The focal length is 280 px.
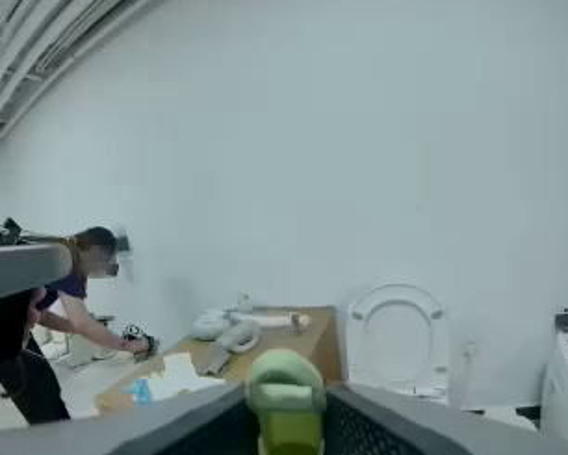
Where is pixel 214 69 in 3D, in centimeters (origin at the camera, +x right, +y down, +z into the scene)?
(-36.2, -81.7, 134.3)

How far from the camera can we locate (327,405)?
9.2 cm

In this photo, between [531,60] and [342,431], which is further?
[531,60]

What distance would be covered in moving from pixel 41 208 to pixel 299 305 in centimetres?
265.2

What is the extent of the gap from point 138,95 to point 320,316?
5.459 feet

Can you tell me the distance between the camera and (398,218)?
3.523 ft

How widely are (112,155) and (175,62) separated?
744 mm

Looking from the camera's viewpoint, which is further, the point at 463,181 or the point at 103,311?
the point at 103,311

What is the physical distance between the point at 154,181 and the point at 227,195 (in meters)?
0.528

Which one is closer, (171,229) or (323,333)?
(323,333)

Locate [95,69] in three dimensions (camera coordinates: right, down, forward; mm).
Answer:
(-1392, -1183, 1735)

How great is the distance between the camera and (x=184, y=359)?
3.108 feet

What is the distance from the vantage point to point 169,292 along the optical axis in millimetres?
1619

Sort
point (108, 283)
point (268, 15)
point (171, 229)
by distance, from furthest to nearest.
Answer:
point (108, 283), point (171, 229), point (268, 15)

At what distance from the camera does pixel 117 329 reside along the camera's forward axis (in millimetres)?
1910

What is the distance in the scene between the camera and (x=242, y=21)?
4.121 feet

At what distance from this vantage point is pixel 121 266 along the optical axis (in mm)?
1791

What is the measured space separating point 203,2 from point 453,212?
1679 millimetres

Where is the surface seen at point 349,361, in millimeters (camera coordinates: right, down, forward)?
(244, 496, 951)

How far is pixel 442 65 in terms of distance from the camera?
94.0cm

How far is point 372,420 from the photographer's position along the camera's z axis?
71 mm

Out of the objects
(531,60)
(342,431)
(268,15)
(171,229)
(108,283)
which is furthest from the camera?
(108,283)

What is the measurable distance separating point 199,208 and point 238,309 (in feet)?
1.872
